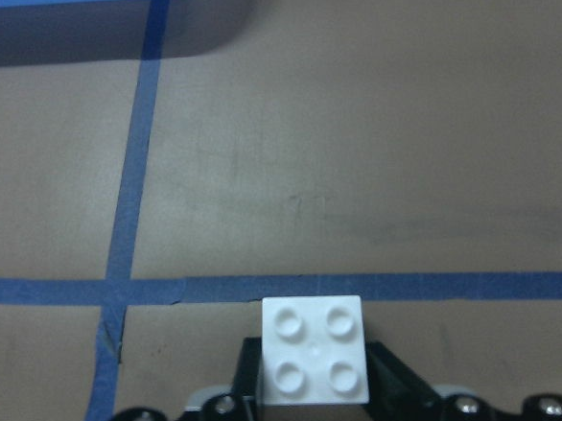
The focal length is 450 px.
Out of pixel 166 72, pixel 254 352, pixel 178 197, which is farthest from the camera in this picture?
pixel 166 72

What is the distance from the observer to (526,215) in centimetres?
16.7

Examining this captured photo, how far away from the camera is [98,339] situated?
0.16 metres

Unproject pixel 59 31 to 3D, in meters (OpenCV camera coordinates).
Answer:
(-0.111, -0.090, 0.222)

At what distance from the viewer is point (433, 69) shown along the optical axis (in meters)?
0.20

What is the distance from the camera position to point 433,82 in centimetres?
19.2

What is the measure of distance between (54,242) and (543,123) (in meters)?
0.20

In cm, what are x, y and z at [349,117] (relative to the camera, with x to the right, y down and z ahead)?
(2.9, -4.0, 19.0)

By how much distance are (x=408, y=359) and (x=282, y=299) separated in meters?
0.05

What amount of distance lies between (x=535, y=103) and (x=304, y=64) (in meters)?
0.10

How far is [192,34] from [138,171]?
0.247 ft

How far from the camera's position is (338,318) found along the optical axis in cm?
14.0

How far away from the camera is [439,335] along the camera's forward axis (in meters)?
0.15

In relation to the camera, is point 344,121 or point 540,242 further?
point 344,121

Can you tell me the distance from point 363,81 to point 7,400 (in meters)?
0.19

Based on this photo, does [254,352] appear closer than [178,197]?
Yes

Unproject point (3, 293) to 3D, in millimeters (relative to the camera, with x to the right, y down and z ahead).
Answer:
(-108, 32, 173)

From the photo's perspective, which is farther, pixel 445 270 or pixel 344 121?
pixel 344 121

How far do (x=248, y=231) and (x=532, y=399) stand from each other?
0.347ft

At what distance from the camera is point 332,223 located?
0.566 ft

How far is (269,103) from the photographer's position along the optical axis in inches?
7.71

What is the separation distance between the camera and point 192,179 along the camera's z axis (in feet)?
0.61

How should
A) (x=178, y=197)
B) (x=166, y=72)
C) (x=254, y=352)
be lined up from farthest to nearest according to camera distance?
(x=166, y=72) > (x=178, y=197) > (x=254, y=352)
